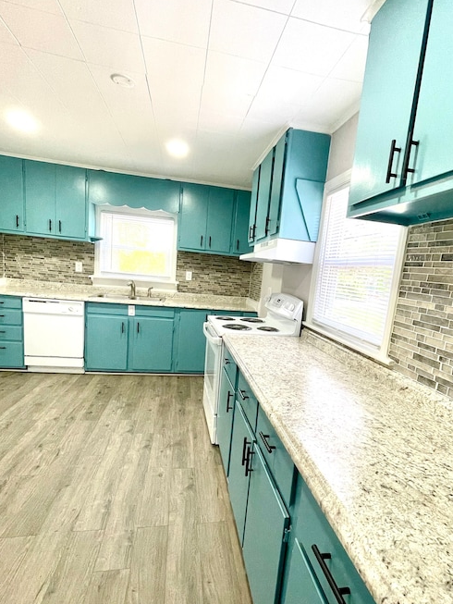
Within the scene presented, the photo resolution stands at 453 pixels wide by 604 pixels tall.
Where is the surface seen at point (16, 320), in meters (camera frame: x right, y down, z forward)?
(-2.31, 0.23, 3.75)

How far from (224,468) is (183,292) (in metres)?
2.83

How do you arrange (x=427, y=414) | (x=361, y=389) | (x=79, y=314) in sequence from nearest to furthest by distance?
(x=427, y=414)
(x=361, y=389)
(x=79, y=314)

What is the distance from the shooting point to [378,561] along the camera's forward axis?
470 mm

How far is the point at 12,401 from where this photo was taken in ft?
9.96

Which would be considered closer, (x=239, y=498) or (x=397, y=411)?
(x=397, y=411)

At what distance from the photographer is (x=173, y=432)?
2.61 metres

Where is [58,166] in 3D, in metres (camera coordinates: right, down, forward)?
(-1.90, -1.53, 3.97)

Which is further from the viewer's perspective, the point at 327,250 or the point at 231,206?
the point at 231,206

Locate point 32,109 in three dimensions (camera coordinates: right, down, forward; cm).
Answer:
(-143, -142, 263)

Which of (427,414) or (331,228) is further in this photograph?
(331,228)

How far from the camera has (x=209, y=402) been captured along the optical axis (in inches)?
104

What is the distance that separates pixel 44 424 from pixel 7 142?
9.20ft

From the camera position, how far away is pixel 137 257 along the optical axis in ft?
14.6

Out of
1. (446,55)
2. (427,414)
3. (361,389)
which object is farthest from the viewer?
(361,389)

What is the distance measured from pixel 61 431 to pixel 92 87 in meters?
2.42

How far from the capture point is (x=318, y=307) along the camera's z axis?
7.78ft

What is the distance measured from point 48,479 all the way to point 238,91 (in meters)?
2.61

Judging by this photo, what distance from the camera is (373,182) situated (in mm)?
1164

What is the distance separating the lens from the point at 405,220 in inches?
52.7

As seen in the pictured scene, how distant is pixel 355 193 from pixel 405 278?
1.47 ft

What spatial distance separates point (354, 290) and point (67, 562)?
1989 mm

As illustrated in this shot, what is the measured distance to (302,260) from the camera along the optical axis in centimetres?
246
